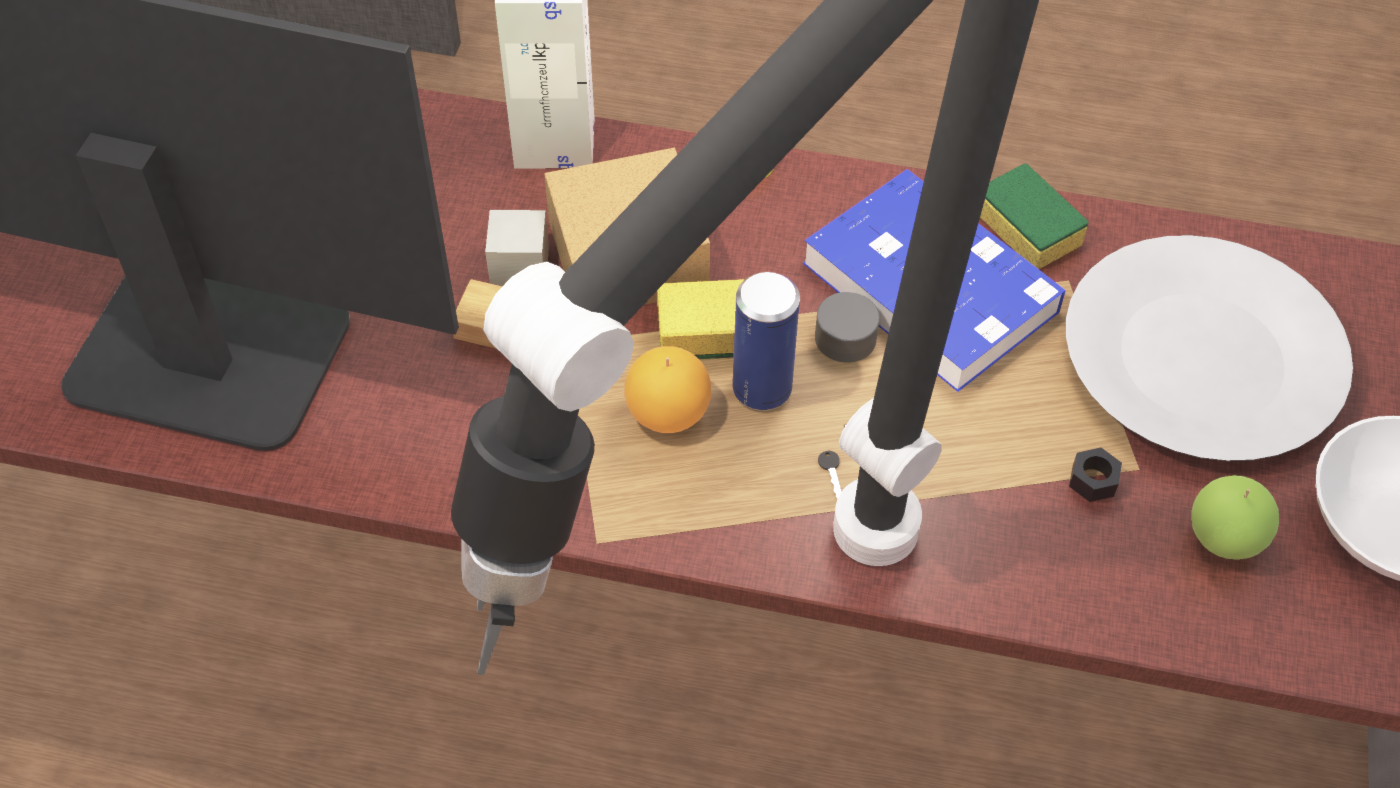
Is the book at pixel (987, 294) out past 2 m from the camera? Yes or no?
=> No
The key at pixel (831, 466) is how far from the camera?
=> 1.47 m.
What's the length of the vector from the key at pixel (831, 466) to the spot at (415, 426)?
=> ~0.36 m
